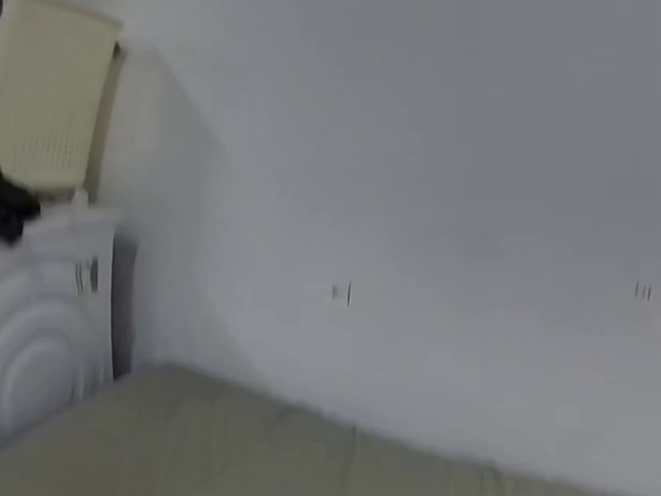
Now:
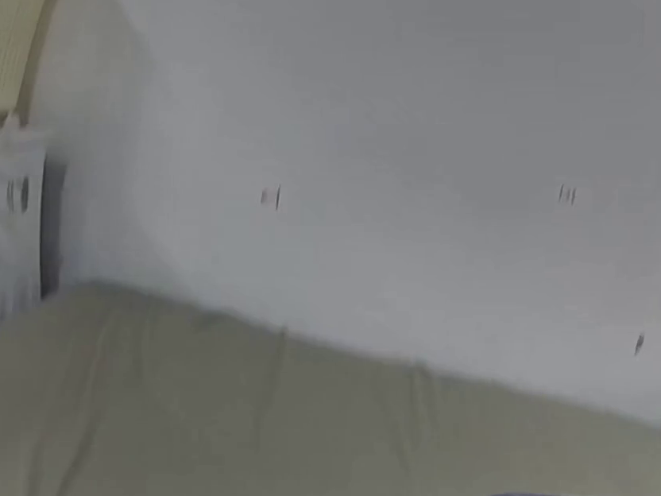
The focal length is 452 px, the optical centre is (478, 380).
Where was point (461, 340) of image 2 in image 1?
[535, 438]
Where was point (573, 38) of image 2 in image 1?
[648, 121]
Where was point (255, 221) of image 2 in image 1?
[326, 313]
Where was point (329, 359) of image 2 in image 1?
[400, 459]
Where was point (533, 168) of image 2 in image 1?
[611, 263]
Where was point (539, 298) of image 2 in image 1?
[615, 396]
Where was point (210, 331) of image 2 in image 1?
[280, 425]
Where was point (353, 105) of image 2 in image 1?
[424, 197]
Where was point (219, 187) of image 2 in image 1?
[289, 277]
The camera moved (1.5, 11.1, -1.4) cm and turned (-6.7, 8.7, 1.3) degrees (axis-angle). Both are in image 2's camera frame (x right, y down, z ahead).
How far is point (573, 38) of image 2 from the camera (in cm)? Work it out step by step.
Match in image 1: (648, 121)
Lens distortion: too large to triangulate
Estimated depth ≈ 82.5 cm
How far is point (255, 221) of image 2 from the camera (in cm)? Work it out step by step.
Match in image 1: (326, 313)
Lens distortion: too large to triangulate
Estimated depth ≈ 92.5 cm
